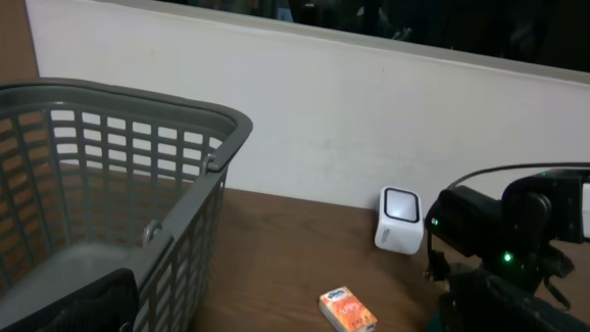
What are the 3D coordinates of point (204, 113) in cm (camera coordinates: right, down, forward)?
(-10.9, -6.3, 40.1)

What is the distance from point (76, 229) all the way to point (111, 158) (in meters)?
0.14

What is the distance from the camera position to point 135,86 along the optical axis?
68.9 centimetres

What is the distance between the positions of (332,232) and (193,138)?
36.3cm

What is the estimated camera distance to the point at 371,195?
770 mm

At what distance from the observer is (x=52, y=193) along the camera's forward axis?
448 millimetres

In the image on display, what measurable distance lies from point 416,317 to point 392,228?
0.16 m

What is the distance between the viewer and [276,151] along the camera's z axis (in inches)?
28.94

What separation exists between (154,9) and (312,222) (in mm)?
524

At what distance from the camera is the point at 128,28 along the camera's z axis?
2.110 ft

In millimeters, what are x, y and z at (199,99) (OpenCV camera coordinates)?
(-200, -139, 694)

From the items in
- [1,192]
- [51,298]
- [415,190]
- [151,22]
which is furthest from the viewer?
[415,190]

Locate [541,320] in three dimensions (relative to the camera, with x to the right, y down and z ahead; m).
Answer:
(0.050, 0.031, 0.066)

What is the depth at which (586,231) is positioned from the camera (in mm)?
278

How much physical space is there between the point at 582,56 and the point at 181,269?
34.30 inches

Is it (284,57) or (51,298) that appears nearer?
(51,298)

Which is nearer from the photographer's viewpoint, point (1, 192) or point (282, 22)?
point (1, 192)

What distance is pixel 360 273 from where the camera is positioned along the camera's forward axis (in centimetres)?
58.5

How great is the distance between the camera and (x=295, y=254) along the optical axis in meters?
0.60

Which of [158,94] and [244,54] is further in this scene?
[244,54]

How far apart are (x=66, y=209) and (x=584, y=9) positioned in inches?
38.92

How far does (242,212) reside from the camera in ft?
2.27

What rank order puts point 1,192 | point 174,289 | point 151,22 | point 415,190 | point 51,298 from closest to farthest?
point 174,289
point 1,192
point 51,298
point 151,22
point 415,190
